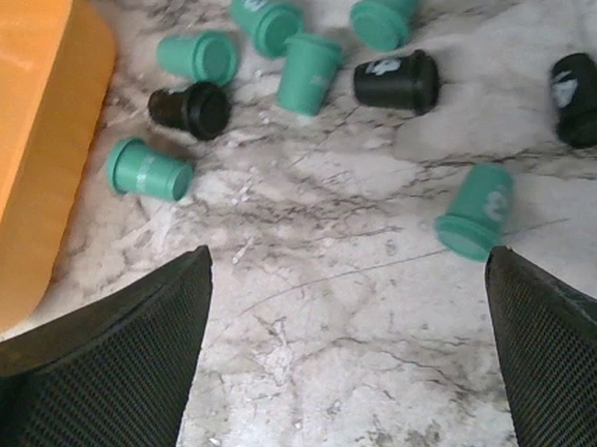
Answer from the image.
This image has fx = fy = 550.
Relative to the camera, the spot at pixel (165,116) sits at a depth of 34.1 centimeters.
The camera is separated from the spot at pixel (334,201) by 31.8 centimeters.
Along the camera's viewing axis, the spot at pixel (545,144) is 28.5 centimeters out.
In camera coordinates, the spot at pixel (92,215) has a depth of 36.8 centimeters.
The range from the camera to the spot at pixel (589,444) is 8.1 centimeters.
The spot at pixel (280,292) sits 31.7 centimeters from the camera.
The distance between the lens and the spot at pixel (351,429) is 29.0 centimeters.
